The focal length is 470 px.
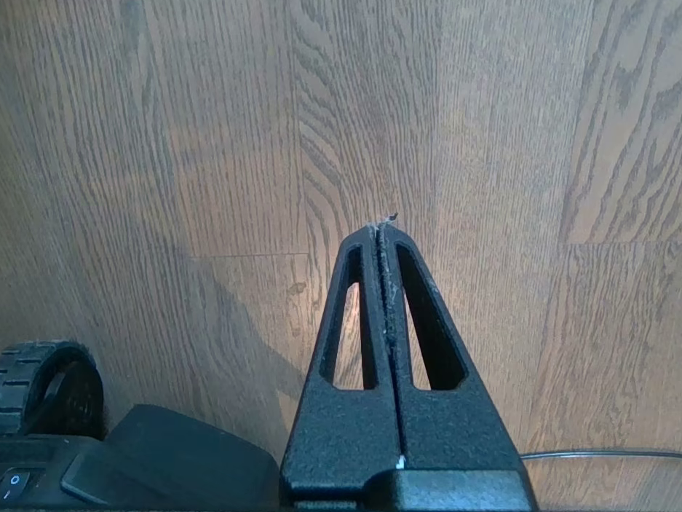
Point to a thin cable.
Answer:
(658, 454)

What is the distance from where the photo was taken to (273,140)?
43.0 centimetres

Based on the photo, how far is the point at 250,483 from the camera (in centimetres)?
50.9

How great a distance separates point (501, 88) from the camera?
40.3 cm

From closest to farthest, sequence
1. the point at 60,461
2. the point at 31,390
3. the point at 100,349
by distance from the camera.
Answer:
the point at 60,461 → the point at 31,390 → the point at 100,349

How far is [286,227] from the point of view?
0.463 meters

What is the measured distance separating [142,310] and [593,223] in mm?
474

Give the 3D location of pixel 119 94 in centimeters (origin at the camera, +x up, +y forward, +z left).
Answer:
(14.6, 41.8, 20.0)

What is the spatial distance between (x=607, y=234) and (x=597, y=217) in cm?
2.3

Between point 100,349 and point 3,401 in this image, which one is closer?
point 3,401

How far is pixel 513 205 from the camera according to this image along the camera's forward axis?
1.458 feet

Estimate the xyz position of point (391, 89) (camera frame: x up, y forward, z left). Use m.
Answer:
(0.145, 0.408, -0.045)

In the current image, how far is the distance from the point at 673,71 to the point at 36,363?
635 millimetres

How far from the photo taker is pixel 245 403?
553 mm

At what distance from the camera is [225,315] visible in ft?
1.662

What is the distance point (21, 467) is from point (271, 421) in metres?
0.275

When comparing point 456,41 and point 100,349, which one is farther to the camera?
point 100,349

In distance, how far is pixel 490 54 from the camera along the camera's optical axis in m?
0.392
